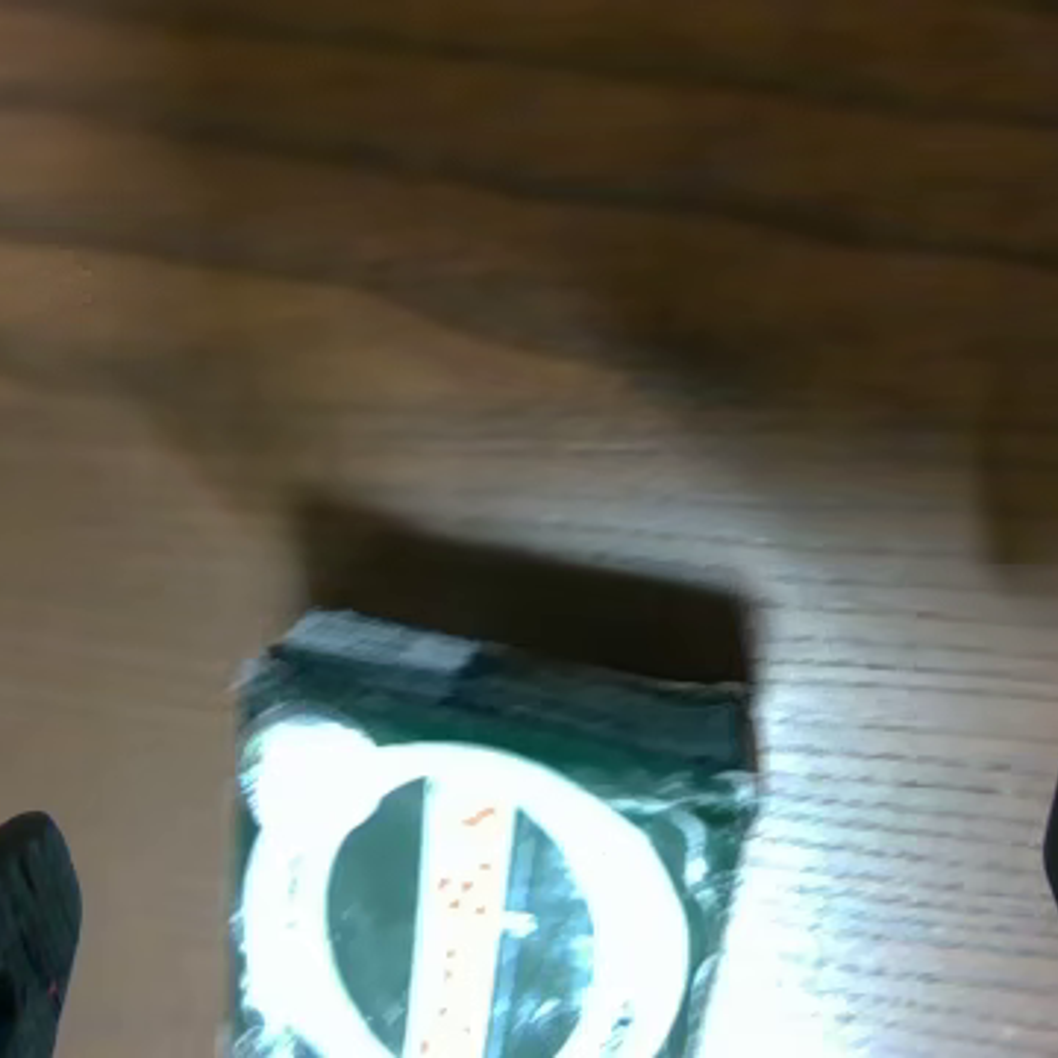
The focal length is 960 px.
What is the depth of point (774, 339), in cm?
11.6
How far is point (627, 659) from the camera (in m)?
0.13
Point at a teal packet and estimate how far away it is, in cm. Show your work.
Location: (498, 806)
Edges: (237, 831), (739, 857)
Span in pixels = √((739 - 237)² + (857 - 831)²) = 503 px
Actual span ≈ 6.2 cm
Depth = focal length × actual span / span in pixels = 960 × 6.2 / 503 = 11.8 cm
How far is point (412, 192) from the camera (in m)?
0.12
